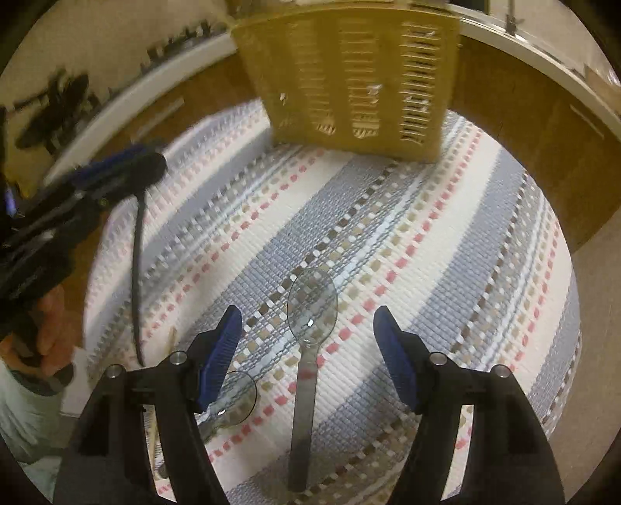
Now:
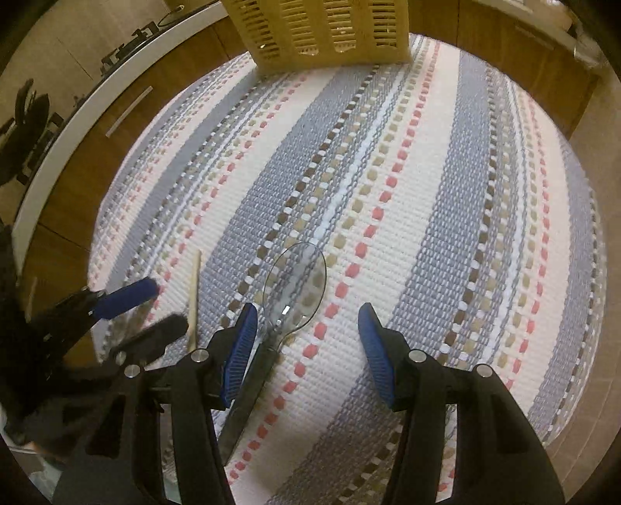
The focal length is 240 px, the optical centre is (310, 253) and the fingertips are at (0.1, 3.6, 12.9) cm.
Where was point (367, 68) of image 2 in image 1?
[386, 161]
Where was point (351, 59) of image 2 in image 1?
[369, 148]
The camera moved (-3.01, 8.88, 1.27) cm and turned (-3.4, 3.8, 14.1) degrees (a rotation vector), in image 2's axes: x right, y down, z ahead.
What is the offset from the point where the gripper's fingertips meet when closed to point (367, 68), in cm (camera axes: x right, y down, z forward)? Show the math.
In image 1: (386, 161)
Lens distortion: too large to triangulate
Estimated depth ≈ 19.6 cm
Right of the camera ≈ 6.2 cm
Down from the camera ≈ -19.9 cm
Offset = (right, down, depth) − fingertips = (6.2, -19.9, 19.6) − (0.1, 3.6, 12.9) = (6.1, -23.5, 6.7) cm
Is that point where the fingertips would close? no
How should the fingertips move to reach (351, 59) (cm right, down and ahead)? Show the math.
In image 1: (369, 148)
Lens distortion: too large to triangulate
Estimated depth ≈ 19.6 cm
Right of the camera ≈ 4.5 cm
Down from the camera ≈ -21.3 cm
Offset = (right, down, depth) − fingertips = (4.5, -21.3, 19.6) − (0.1, 3.6, 12.9) = (4.4, -24.9, 6.7) cm
Is that point where the fingertips would close? no
